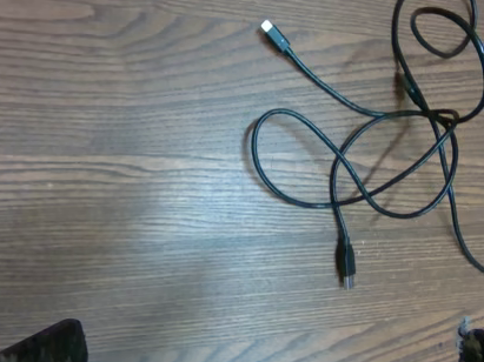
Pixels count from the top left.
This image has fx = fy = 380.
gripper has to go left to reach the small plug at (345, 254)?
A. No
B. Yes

A. No

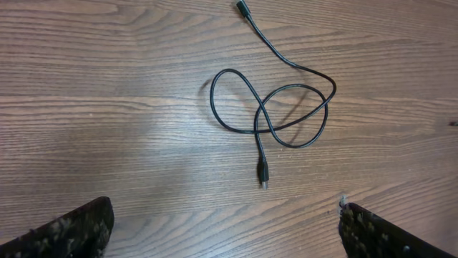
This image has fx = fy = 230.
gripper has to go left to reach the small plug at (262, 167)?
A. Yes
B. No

B. No

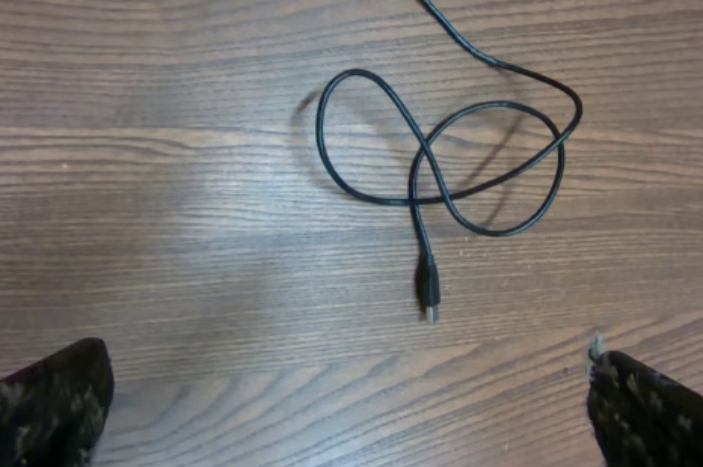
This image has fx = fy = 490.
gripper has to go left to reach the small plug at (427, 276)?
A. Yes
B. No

B. No

